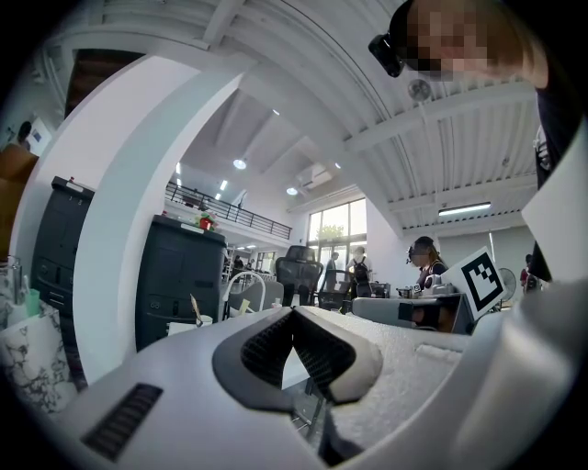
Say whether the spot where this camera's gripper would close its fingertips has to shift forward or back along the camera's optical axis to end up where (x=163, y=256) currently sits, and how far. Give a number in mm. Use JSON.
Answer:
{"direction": "forward", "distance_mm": 476}

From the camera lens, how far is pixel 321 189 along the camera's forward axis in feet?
20.37

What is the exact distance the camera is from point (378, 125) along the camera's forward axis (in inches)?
48.46

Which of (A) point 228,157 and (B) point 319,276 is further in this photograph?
(A) point 228,157

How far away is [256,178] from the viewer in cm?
629.9

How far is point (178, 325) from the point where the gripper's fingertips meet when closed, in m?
0.84

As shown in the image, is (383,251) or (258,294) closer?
(258,294)

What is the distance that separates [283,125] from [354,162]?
348.9 centimetres

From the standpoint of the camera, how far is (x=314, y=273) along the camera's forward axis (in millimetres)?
1488

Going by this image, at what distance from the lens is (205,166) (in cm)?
500.3

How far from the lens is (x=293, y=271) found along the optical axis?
146.7 centimetres

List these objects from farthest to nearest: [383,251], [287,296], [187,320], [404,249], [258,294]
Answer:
1. [383,251]
2. [404,249]
3. [287,296]
4. [258,294]
5. [187,320]

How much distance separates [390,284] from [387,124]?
4397 mm

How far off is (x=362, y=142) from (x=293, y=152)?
4139 millimetres

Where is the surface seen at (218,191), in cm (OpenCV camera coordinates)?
(-345.2, -203.4, 580.4)

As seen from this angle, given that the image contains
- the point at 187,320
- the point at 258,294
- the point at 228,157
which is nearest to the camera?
the point at 187,320

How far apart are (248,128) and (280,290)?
5424 millimetres

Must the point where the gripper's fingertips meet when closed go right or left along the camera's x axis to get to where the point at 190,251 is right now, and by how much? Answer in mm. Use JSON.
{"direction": "left", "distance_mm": 599}

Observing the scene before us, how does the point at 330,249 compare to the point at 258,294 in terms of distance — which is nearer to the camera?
the point at 258,294

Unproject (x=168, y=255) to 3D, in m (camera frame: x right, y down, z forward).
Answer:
(-0.678, 0.111, 0.605)

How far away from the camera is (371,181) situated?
7.066 feet

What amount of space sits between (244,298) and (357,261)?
327.2cm

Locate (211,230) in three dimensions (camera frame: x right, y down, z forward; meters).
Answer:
(-0.526, -0.029, 0.825)

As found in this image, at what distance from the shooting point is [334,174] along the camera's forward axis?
560.2 cm

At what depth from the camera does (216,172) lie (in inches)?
209.75

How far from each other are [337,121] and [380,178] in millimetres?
1377

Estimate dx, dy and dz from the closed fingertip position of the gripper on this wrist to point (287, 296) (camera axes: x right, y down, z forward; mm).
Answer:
(-71, 596, 1278)
